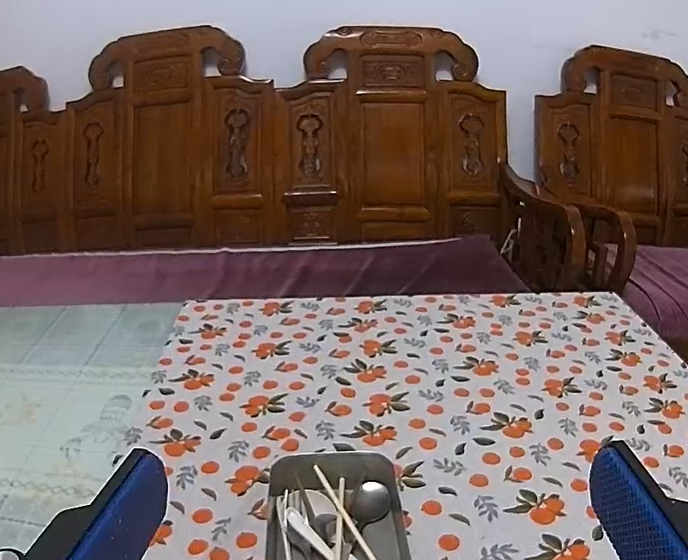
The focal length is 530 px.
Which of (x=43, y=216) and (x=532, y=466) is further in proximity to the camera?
(x=43, y=216)

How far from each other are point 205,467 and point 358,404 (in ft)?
0.716

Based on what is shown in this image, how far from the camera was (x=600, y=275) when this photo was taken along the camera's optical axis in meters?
1.146

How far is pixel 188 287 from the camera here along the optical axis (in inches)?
50.77

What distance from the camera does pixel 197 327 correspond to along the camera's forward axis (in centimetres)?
87.5

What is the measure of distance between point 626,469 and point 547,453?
1.769ft

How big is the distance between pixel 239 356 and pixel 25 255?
1.229 meters

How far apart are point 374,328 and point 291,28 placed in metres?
1.080

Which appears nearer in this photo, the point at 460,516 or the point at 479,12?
the point at 460,516

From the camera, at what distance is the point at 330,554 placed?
419 mm

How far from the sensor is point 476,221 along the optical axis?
1.569m

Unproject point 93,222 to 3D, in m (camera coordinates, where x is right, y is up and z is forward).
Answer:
(-0.814, 0.190, 1.575)

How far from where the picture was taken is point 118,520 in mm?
89

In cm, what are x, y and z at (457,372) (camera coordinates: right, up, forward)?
(16.3, -13.3, 74.0)

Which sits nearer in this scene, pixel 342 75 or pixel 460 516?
pixel 460 516

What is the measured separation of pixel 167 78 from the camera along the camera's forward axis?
1500 mm

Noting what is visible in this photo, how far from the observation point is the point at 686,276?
1267 mm

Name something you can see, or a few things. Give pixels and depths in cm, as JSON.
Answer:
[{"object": "orange-print cloth", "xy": [467, 405], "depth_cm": 66.4}]
